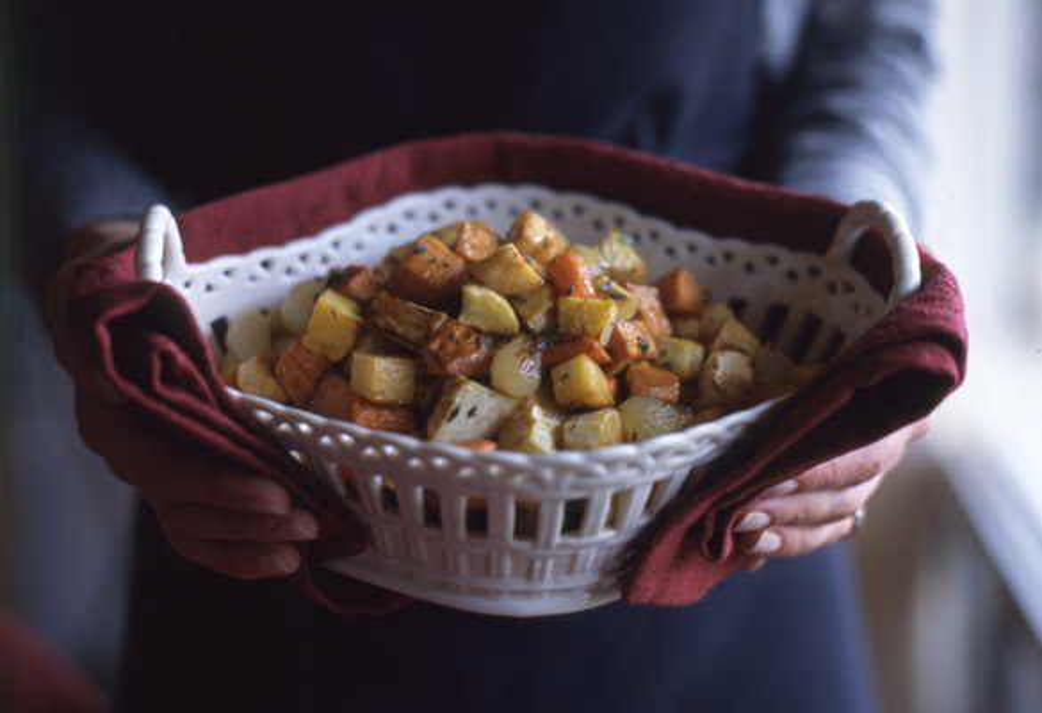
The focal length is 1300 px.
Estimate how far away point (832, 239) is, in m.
0.598
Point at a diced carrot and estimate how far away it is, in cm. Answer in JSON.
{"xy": [576, 350], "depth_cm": 52.3}
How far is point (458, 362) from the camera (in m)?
0.519
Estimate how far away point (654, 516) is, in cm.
50.7
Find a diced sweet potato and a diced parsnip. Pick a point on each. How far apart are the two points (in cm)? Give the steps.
Diced sweet potato: at (428, 273), depth ≈ 54.9 cm
Diced parsnip: at (467, 412), depth ≈ 50.4 cm
Offset in the image plane ≈ 6.0 cm
Depth offset = 54.9 - 50.4 = 4.5 cm
Distance = √(offset in the image plane² + depth offset²) = √(6.0² + 4.5²) = 7.5 cm
